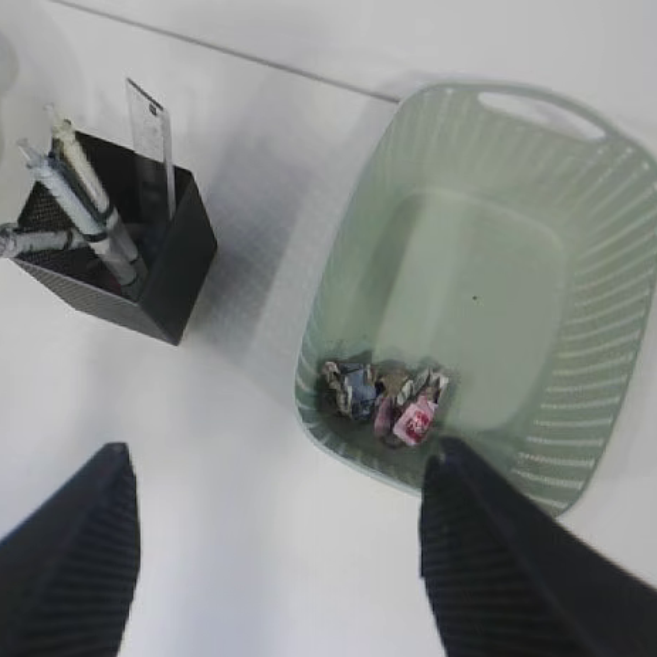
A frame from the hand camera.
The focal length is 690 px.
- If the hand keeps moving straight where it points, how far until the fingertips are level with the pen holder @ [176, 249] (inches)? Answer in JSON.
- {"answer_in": 9}
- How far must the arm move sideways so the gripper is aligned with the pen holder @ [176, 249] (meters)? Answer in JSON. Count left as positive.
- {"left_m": 0.05}
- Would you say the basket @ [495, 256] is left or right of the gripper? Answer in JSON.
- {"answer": "right"}
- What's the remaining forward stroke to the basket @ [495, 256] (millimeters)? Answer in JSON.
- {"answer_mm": 311}
